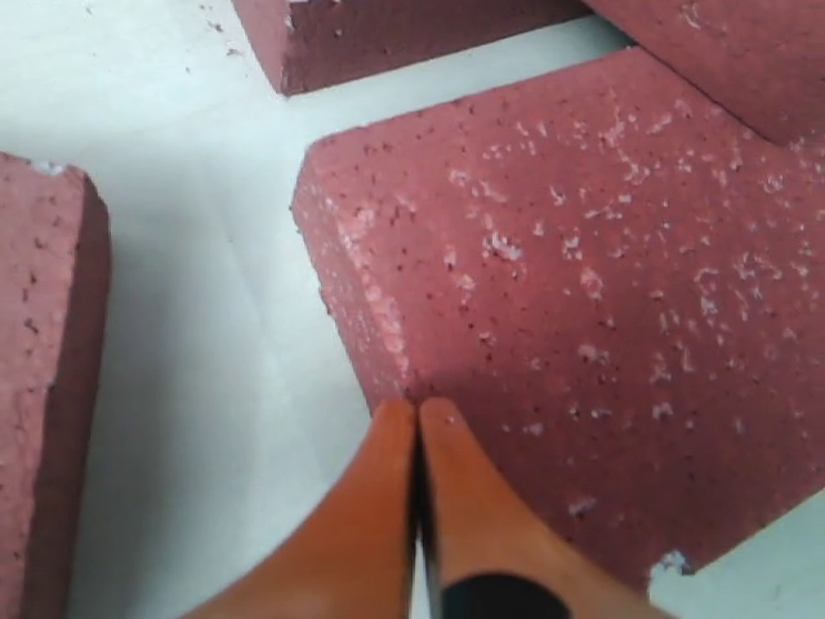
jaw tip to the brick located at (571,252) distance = 6 cm
